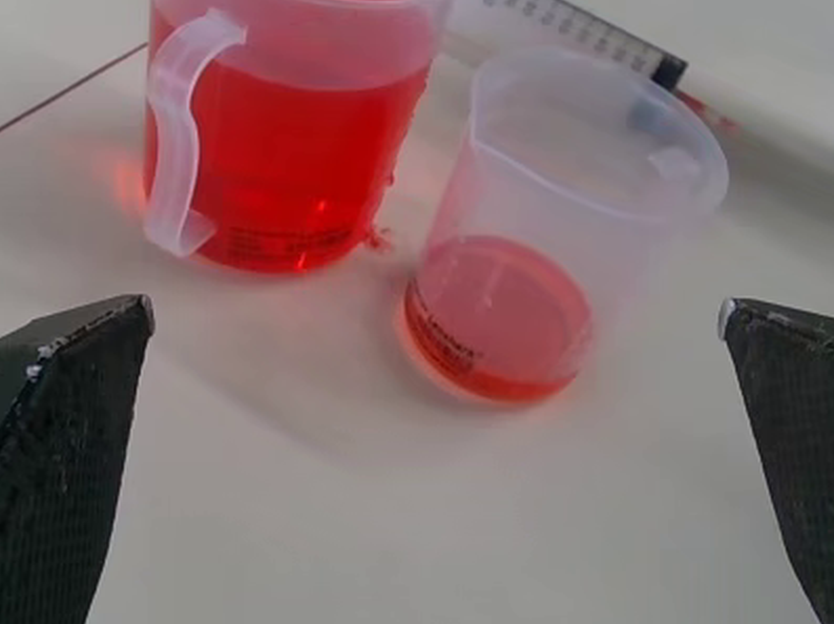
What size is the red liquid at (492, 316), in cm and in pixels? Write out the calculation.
Real size: about 5.6 cm
Edge pixels: (416, 278), (581, 361)
Size in the image = sqrt((581 - 416)^2 + (361 - 278)^2) = 185 px
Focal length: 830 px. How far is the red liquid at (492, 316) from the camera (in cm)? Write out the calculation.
Distance from the camera = focal length * real size / size in the image = 830 * 5.6 / 185 = 25.1 cm
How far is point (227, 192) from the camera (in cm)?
24.2
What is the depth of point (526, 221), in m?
0.210
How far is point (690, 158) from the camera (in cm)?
23.6
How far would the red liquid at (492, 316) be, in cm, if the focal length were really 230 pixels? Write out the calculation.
Distance from the camera = focal length * real size / size in the image = 230 * 5.6 / 185 = 7.0 cm
